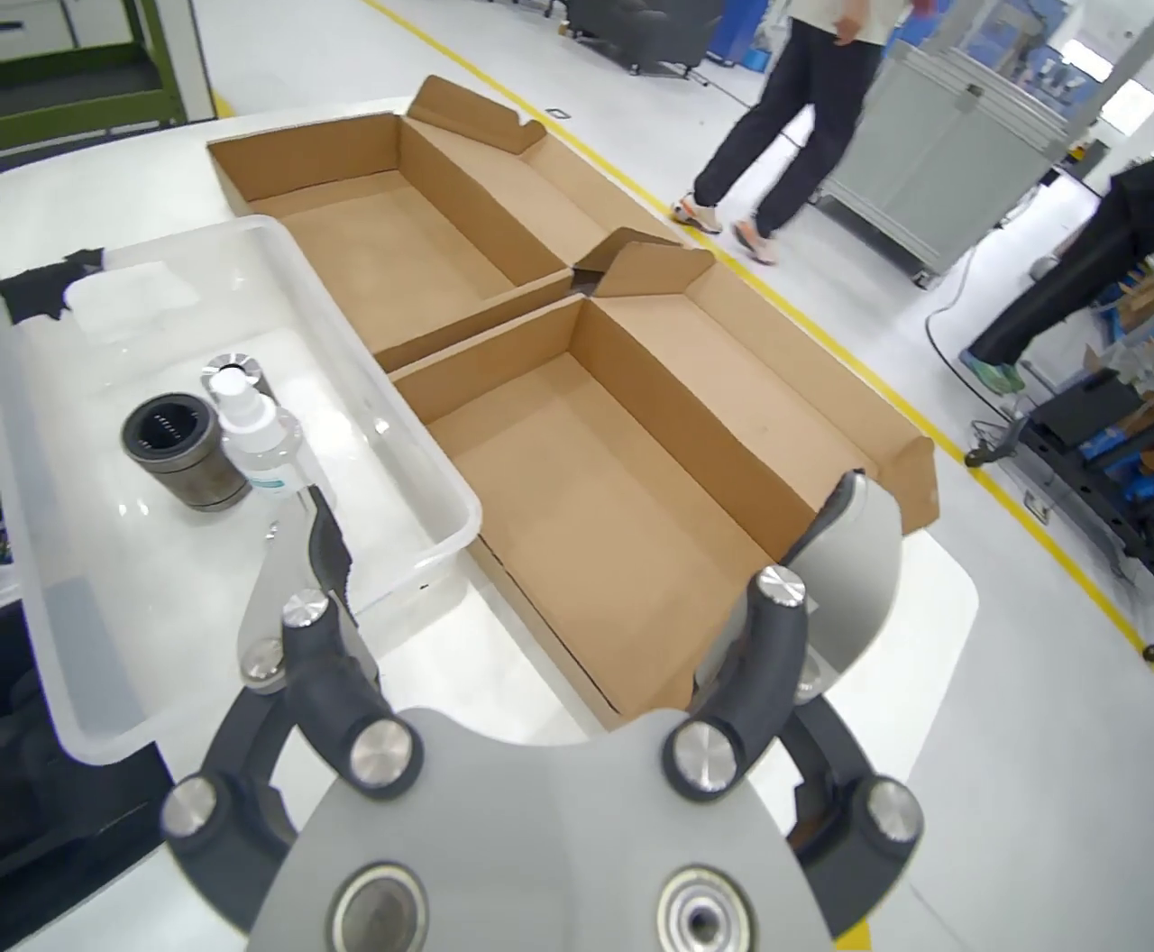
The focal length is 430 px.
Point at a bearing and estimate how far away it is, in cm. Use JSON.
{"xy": [180, 452], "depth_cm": 24.2}
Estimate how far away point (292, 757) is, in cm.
23.4
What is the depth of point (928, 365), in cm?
171.9
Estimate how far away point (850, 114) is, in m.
1.315
